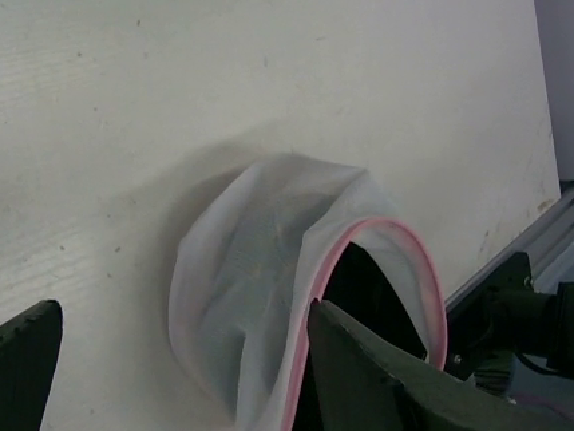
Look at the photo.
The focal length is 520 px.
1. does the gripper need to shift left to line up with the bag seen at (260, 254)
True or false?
false
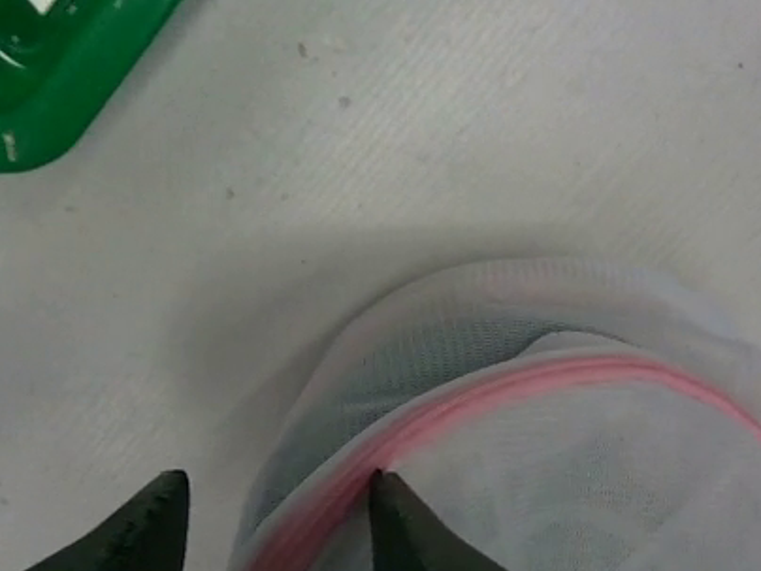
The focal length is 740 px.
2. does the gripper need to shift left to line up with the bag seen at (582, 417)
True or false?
false
